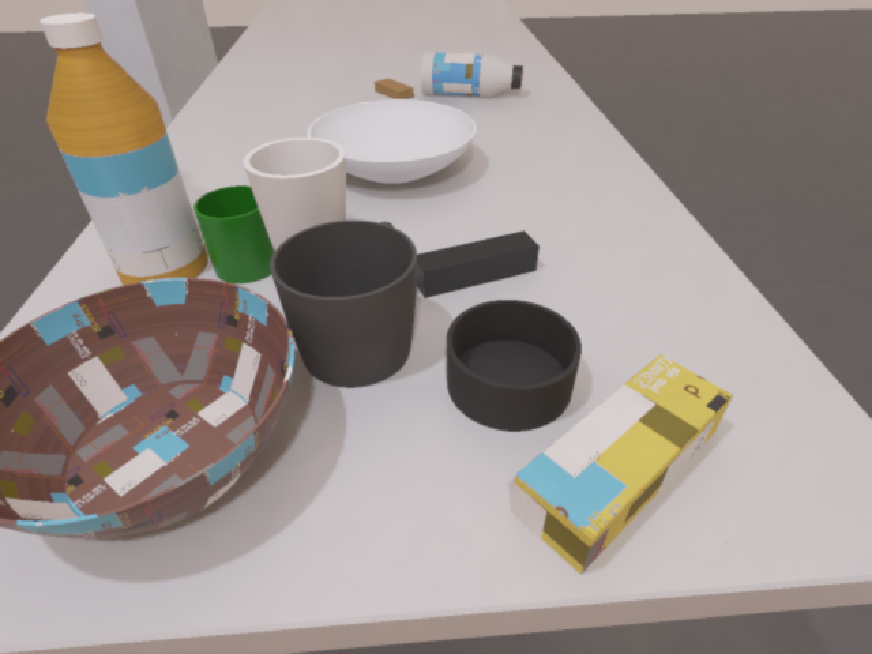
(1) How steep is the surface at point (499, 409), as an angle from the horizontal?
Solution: around 89°
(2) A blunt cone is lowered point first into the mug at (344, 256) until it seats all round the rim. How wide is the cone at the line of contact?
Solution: around 0.081 m
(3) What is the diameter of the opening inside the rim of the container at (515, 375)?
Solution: around 0.073 m
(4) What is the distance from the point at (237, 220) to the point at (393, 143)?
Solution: around 0.276 m
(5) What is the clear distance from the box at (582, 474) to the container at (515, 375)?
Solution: around 0.023 m
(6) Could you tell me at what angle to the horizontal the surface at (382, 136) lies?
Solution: around 34°
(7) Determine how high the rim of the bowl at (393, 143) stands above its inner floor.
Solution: around 0.042 m
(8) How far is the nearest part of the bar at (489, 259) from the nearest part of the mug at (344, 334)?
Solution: around 0.016 m
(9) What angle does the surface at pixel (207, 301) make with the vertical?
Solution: around 21°
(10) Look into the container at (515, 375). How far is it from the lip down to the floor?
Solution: around 0.032 m
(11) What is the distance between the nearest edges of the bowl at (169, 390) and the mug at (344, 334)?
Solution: around 0.006 m
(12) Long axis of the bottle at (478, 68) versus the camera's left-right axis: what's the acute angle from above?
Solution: around 11°
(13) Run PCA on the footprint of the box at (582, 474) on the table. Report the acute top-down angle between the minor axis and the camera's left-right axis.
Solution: around 49°
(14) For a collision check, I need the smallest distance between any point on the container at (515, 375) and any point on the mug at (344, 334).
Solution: around 0.024 m
